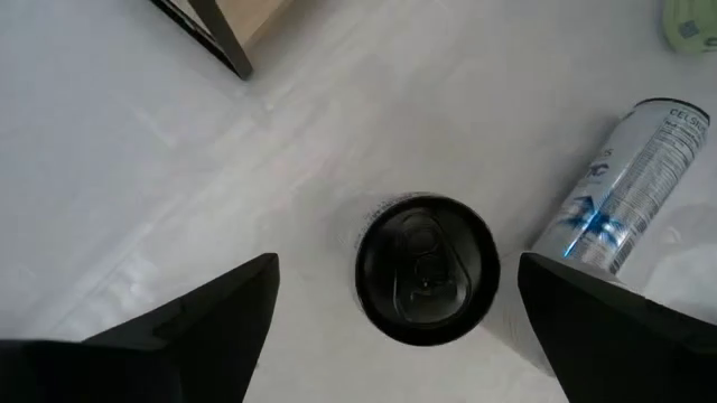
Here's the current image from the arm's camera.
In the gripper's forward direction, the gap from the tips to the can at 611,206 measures 6 inches.
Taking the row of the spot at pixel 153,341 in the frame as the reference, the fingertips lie above it.
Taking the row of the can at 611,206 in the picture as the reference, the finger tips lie below it.
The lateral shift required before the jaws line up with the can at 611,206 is 7 inches right.
